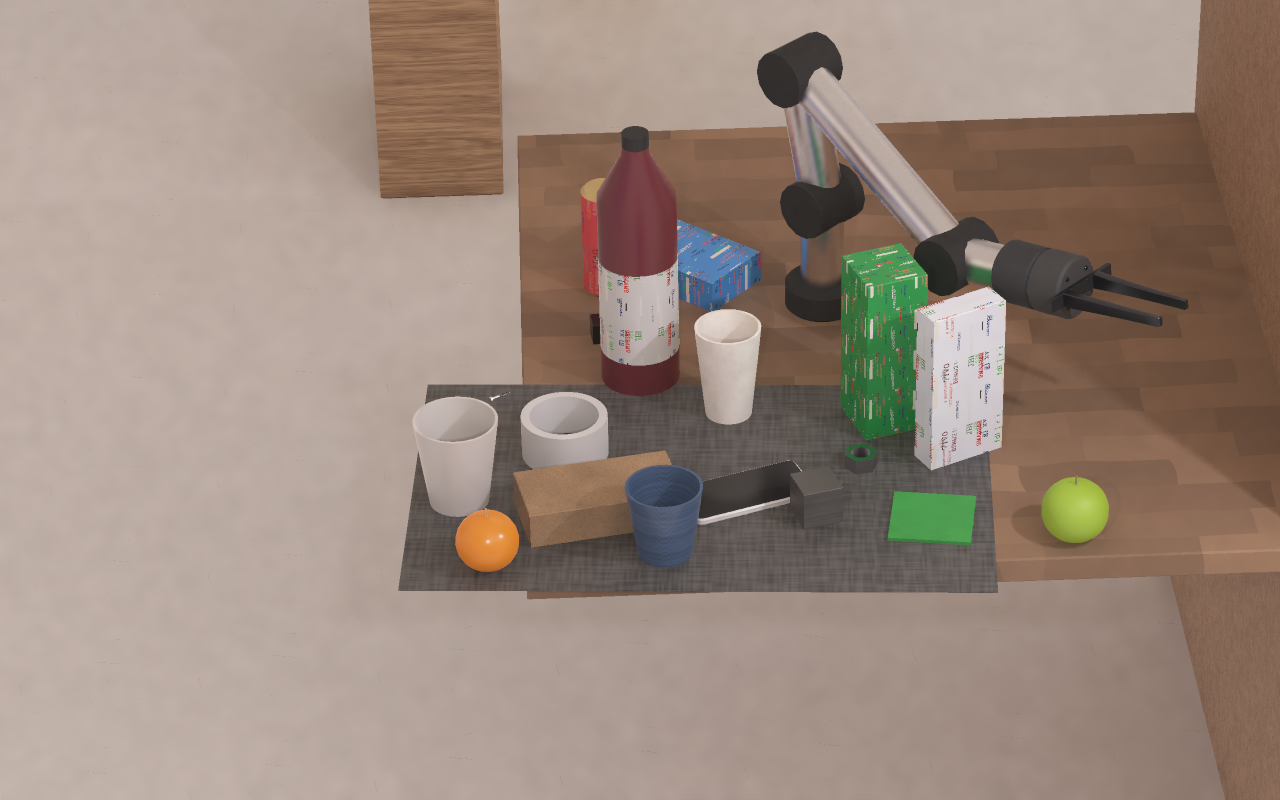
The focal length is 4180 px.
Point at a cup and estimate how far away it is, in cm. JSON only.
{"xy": [664, 513], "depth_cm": 432.7}
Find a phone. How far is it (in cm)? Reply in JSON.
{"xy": [746, 492], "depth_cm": 447.8}
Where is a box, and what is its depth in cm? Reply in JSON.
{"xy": [880, 338], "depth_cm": 450.7}
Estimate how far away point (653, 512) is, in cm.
432.8
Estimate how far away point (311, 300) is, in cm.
618.5
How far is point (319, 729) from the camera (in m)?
5.303
